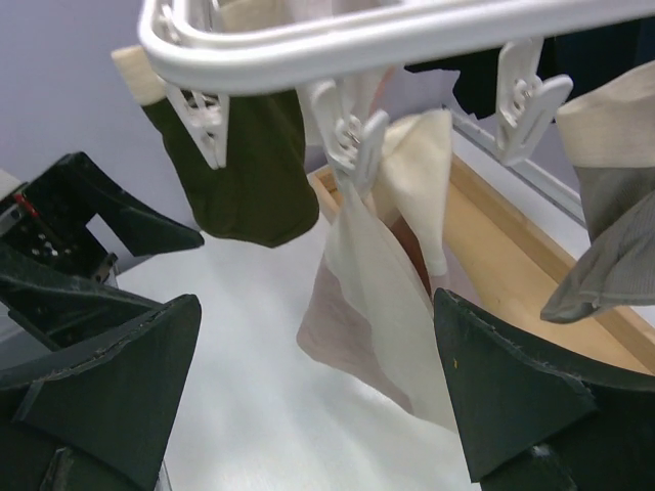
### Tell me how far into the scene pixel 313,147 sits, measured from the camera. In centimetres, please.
Approximately 79.1 cm.

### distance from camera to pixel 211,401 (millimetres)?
Depth: 562 mm.

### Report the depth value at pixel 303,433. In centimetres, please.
I'd say 51.8 cm.

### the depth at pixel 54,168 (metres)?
The depth is 0.305 m.

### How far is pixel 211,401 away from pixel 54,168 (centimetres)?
~37.9 cm

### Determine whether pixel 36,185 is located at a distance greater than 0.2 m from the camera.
Yes.

